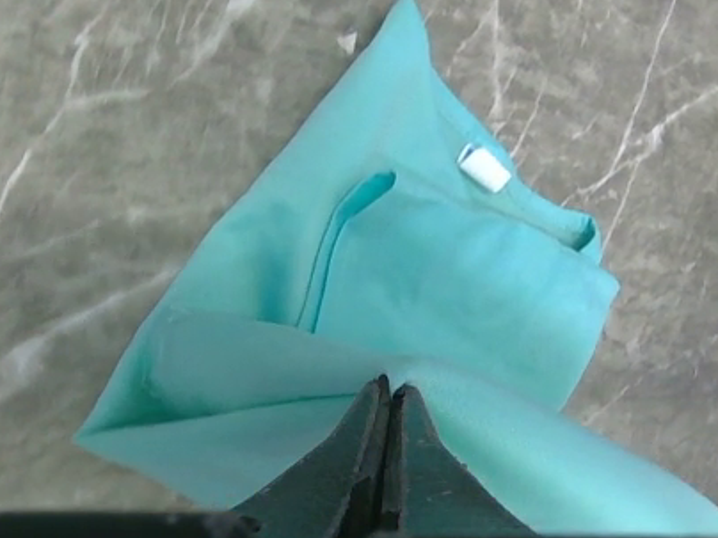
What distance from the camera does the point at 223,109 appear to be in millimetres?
293

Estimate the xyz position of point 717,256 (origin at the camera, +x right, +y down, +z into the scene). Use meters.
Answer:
(0.268, -0.010, 0.499)

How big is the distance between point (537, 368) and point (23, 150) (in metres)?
0.276

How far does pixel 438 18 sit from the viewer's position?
34.3cm

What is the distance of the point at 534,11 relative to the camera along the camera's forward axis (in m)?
0.375

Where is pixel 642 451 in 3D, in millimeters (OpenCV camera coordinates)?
(205, 132, 479)

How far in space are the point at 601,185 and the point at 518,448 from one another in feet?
0.962

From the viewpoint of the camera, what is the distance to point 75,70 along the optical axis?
0.263m

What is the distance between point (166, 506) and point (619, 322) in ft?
0.989

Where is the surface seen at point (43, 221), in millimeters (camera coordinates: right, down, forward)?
(-113, -17, 263)

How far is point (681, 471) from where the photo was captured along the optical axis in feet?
1.674

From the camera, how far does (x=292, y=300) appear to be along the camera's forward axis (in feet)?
1.023

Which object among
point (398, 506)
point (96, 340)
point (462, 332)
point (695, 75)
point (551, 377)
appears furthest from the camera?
point (695, 75)

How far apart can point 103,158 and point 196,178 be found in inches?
1.40

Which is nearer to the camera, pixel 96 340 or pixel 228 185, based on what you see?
pixel 96 340

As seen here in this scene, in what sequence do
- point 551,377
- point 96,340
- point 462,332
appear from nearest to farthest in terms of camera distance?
point 96,340
point 462,332
point 551,377

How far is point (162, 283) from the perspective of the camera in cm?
28.7

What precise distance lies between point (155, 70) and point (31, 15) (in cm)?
4.4

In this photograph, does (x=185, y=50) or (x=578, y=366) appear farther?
(x=578, y=366)

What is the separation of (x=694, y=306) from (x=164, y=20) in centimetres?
40.3

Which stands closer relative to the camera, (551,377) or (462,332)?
(462,332)

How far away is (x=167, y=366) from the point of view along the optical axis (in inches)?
10.55

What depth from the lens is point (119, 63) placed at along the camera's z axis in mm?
271
